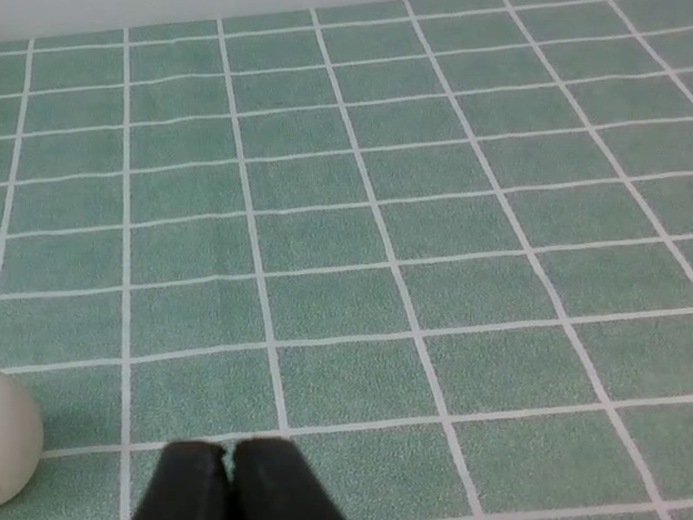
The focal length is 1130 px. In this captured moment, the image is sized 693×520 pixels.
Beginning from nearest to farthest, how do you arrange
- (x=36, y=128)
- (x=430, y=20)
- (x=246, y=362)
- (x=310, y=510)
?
(x=310, y=510)
(x=246, y=362)
(x=36, y=128)
(x=430, y=20)

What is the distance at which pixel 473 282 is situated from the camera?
40.4 centimetres

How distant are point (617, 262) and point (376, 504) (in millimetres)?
142

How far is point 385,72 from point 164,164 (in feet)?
0.408

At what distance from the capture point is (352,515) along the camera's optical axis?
1.044 ft

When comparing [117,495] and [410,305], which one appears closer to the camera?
[117,495]

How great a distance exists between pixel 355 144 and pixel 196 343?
141 millimetres

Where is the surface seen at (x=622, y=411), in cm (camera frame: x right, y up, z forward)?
(8.0, -4.5, 35.3)

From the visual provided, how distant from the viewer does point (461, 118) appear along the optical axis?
50.0 cm

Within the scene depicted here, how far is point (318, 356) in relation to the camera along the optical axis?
0.372 meters

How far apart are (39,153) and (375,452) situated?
22.6cm

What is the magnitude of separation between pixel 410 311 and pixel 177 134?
0.156m

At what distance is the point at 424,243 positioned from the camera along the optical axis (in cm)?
42.3

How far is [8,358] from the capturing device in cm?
37.1

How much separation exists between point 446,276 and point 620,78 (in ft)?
0.555

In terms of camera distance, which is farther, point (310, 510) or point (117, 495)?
point (117, 495)

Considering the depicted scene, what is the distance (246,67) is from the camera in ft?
1.780

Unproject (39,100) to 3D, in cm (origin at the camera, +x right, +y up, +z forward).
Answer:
(-14.4, 7.5, 52.0)

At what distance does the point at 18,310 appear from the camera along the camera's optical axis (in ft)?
1.288

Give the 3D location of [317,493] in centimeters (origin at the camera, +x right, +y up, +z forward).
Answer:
(-0.3, -2.1, 10.3)

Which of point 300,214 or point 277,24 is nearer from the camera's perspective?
point 300,214

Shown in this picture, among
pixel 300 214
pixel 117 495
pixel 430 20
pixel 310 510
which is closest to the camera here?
pixel 310 510

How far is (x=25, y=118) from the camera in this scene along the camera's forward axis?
19.94 inches
